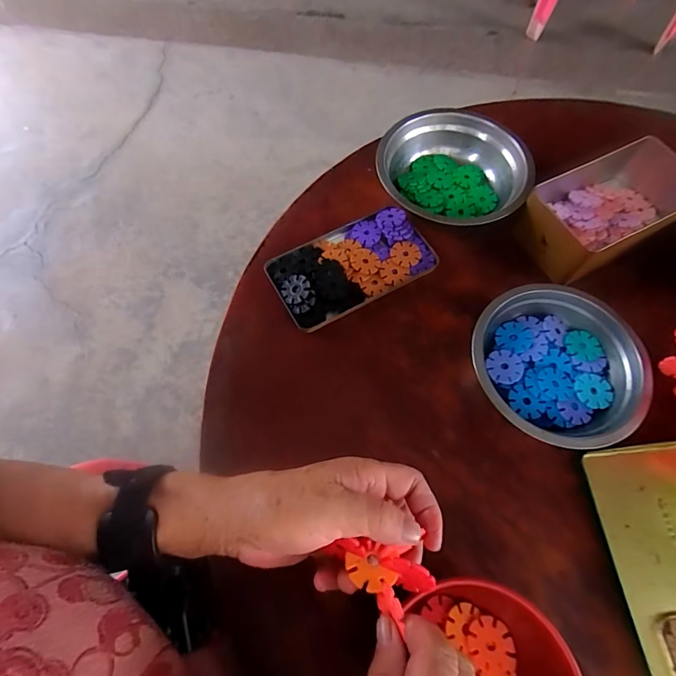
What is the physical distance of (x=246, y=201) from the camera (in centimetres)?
110.0

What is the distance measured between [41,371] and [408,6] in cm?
162.2

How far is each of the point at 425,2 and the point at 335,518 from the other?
177.6 centimetres

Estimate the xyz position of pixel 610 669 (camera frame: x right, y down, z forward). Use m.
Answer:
(0.196, 0.239, 0.282)

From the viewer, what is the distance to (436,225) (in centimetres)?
42.8

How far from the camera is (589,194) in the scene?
432 millimetres

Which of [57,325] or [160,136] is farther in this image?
[160,136]

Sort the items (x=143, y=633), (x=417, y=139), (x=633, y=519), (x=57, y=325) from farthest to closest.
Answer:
(x=57, y=325) > (x=417, y=139) > (x=633, y=519) > (x=143, y=633)

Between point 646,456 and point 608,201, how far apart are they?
0.277 meters

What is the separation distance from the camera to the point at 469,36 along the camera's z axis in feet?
4.284

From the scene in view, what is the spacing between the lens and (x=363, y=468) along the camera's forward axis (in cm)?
24.1

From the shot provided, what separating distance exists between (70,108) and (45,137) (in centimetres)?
13.0

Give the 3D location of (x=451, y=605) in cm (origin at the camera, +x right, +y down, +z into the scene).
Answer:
(8.2, 19.3, 28.2)

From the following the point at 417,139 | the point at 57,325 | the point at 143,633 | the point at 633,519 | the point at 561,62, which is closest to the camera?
the point at 143,633

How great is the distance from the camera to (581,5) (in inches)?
54.91

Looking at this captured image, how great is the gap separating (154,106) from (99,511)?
4.399 feet

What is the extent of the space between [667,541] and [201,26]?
1.791 meters

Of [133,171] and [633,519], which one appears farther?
[133,171]

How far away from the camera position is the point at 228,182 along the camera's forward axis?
3.681ft

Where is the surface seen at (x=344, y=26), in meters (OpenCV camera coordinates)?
(0.021, -1.106, 1.388)

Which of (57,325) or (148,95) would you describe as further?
(148,95)

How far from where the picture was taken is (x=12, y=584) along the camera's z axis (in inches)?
6.90

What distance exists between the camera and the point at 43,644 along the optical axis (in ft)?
0.552
